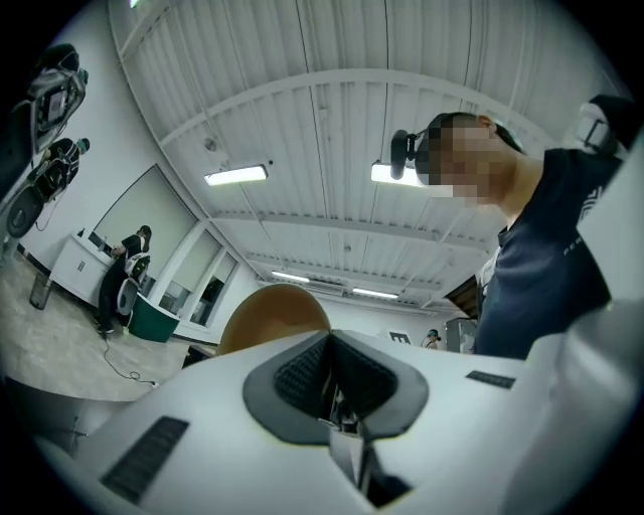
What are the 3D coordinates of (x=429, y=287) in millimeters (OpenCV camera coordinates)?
(2698, 792, 3449)

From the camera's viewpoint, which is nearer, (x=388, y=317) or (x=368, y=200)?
(x=368, y=200)

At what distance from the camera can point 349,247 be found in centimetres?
313.1

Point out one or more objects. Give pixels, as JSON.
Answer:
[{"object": "bowl", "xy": [273, 311]}]

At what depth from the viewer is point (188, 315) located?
2.816 meters

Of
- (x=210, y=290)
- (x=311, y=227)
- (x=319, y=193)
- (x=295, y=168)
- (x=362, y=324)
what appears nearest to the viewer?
(x=295, y=168)

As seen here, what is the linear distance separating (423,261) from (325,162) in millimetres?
2658

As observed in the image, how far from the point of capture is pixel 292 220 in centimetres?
269.8

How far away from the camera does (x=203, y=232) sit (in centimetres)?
323.6

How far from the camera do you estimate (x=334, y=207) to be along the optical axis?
7.743ft

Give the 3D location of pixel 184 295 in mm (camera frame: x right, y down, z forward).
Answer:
(-3517, 971, 2954)

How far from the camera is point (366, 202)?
212.7 cm

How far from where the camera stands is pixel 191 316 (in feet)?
10.292

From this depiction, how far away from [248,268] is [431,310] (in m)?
6.254

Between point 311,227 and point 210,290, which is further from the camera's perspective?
point 210,290

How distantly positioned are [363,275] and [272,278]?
3.401 m

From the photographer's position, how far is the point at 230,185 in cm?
239.1

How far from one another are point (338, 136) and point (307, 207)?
125.8cm
